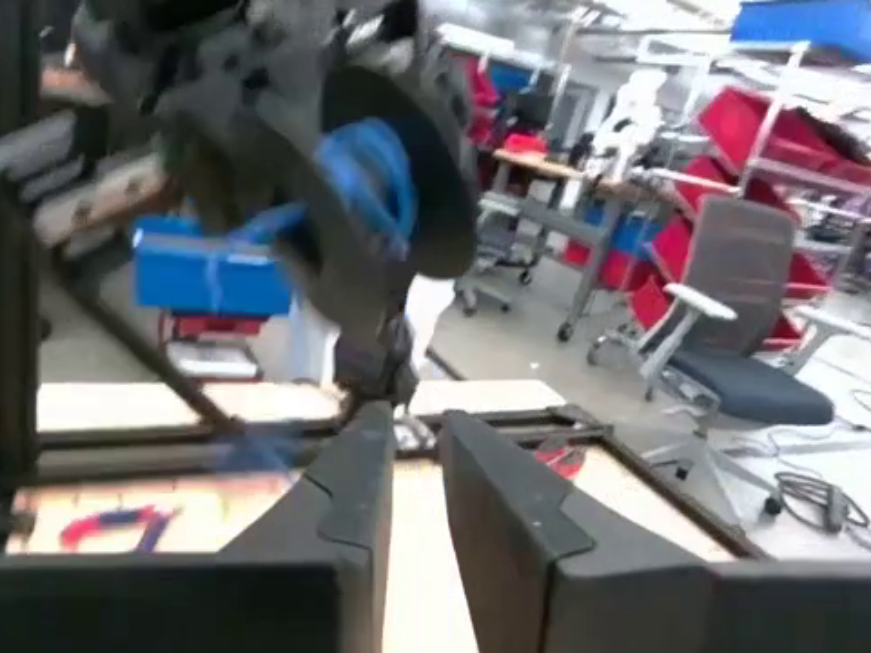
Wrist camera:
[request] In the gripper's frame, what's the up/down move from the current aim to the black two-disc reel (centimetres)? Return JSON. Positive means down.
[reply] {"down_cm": -6.7}
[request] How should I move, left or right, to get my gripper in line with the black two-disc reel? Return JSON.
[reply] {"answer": "left"}
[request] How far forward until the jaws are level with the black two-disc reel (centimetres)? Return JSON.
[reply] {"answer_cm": 11.4}
